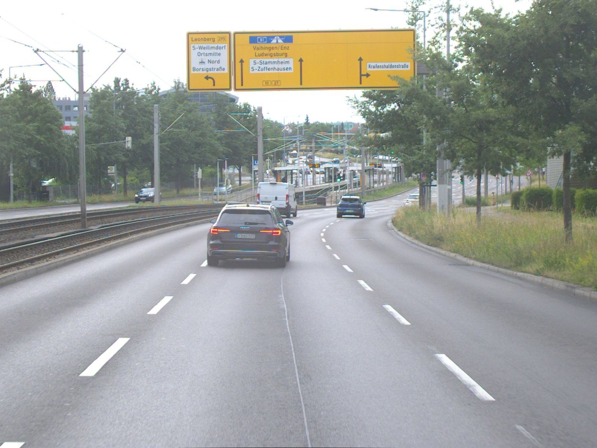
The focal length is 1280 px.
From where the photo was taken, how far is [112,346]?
1319cm

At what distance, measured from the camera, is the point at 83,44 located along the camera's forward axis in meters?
53.0

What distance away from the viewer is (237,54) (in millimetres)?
55968

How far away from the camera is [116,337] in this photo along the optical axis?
14191 mm

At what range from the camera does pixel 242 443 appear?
806cm

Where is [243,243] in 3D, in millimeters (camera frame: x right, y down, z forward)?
(-1179, 414, 27418)

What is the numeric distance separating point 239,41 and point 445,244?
19.3m

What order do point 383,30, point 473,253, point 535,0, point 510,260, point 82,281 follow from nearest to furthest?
point 82,281
point 535,0
point 510,260
point 473,253
point 383,30

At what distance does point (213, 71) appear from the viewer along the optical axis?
56.0 meters

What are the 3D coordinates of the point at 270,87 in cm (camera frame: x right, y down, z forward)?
(-121, -595, 5600)

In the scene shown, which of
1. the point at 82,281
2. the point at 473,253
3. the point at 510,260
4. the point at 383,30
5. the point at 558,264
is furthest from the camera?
the point at 383,30

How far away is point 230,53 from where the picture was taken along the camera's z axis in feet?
184

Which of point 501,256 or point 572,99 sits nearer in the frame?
point 572,99

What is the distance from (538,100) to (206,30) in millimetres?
28650

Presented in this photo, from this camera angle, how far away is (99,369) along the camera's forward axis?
11433 millimetres

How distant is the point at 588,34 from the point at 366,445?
21240 millimetres

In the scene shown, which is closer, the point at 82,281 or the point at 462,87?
the point at 82,281

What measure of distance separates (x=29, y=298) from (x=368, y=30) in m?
38.5

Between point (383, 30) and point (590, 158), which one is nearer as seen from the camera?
point (590, 158)

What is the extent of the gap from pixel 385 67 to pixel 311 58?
324 centimetres

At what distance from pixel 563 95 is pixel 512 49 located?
1.72 m

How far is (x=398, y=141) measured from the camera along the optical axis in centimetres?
7630

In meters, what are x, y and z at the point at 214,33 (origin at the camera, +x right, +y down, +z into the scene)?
(-3.69, -8.31, 55.94)
